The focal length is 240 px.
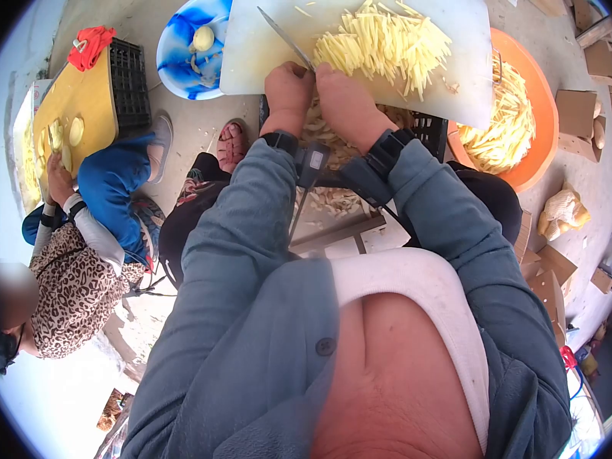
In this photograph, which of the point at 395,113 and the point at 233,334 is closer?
the point at 233,334

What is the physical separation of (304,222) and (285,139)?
0.485 m

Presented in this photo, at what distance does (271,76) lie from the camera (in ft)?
0.989

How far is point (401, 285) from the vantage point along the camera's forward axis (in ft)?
0.605

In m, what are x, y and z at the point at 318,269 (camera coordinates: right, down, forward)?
(0.011, 0.038, 0.218)

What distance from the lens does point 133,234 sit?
0.511 meters

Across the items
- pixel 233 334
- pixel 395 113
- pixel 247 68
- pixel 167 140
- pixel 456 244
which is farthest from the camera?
pixel 167 140

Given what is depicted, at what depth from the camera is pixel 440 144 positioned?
1.308 feet

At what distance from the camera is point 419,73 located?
0.322 metres

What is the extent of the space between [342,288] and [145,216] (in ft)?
2.517

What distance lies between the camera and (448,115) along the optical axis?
1.182 feet

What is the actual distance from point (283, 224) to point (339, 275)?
0.108 m

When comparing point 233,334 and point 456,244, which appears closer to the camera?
point 233,334

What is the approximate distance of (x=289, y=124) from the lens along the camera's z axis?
0.966 ft

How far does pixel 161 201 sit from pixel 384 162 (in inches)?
30.69

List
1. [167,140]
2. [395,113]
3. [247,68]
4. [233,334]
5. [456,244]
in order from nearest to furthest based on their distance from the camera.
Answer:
1. [233,334]
2. [456,244]
3. [247,68]
4. [395,113]
5. [167,140]

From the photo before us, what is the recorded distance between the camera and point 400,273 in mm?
198

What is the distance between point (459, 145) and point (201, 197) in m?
0.559

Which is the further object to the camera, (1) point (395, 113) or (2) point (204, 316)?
(1) point (395, 113)

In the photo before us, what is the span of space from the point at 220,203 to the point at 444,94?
17.46 inches

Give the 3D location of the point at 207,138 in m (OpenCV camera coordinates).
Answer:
(-0.320, -0.290, 0.667)

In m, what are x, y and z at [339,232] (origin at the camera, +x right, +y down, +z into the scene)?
(0.108, 0.011, 0.748)

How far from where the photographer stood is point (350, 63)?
32.4 centimetres
